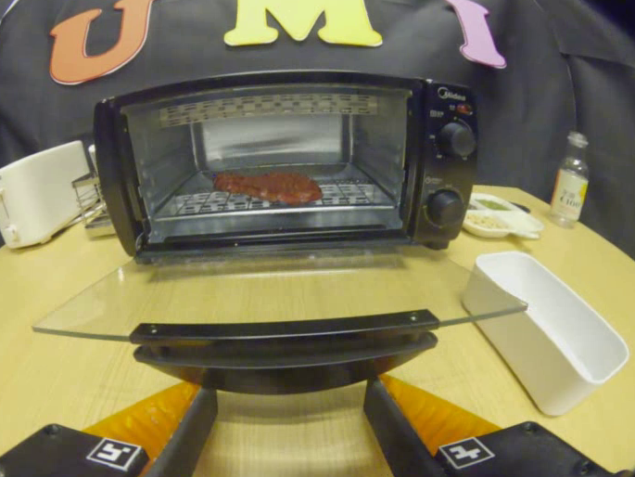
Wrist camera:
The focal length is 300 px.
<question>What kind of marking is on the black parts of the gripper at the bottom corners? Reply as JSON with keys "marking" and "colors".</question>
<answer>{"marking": "square printed tag", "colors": ["black", "white"]}</answer>
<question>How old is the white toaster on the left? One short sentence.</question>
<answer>I can't tell its age from a photo.</answer>
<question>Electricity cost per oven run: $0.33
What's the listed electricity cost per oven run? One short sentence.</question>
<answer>It's listed at $0.33 per oven run.</answer>
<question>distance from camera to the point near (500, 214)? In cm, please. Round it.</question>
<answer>About 39 cm</answer>
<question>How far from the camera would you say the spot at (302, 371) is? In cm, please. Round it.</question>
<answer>About 10 cm</answer>
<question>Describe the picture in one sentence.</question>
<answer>A two-fingered gripper with orange parts faces an open black toaster oven holding a reddish-brown piece of food on its rack, on a light wood table with a white toaster, a white bin and a bottle around it.</answer>
